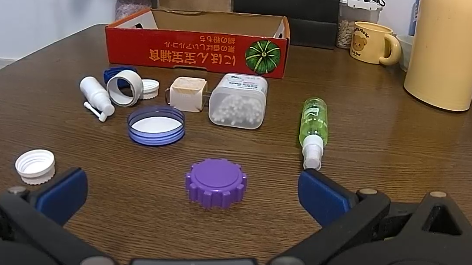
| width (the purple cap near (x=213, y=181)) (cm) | 5.3 |
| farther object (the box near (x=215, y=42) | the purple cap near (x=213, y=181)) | box |
